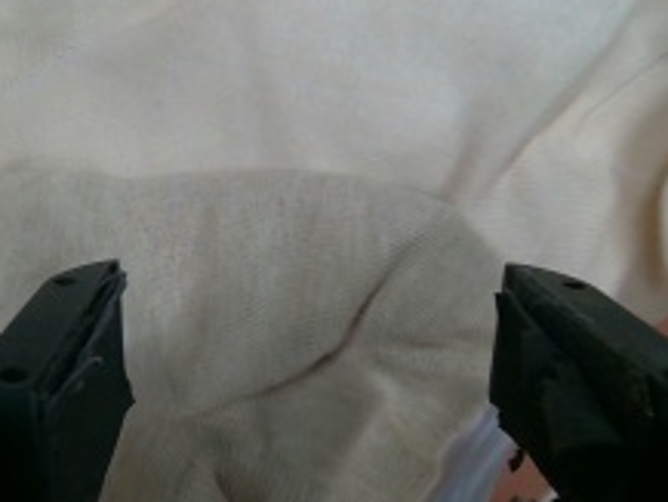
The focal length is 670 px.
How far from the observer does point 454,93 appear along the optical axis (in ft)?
0.445

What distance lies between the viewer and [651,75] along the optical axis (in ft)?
0.455

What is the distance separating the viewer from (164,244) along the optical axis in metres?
0.134

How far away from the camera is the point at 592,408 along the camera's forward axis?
8.1 centimetres

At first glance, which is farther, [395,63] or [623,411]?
[395,63]

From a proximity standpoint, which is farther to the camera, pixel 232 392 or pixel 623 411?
pixel 232 392

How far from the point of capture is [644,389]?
73 mm

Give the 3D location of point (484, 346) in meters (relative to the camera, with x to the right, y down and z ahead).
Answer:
(0.029, 0.019, 0.136)

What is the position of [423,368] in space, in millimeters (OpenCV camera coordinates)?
(18, 24, 138)

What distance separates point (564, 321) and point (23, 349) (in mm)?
67

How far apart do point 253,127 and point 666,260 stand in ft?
0.281

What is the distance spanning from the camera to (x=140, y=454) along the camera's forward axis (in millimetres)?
123

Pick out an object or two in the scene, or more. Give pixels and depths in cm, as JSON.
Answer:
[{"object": "beige sock", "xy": [263, 355], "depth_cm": 12.9}, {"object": "cream sock", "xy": [293, 78], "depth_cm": 13.7}]

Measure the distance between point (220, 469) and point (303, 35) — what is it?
8.9 cm

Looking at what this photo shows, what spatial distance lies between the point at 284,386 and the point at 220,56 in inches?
2.72

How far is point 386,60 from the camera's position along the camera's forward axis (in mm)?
135

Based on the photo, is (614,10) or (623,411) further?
(614,10)

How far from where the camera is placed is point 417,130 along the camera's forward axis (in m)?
0.136
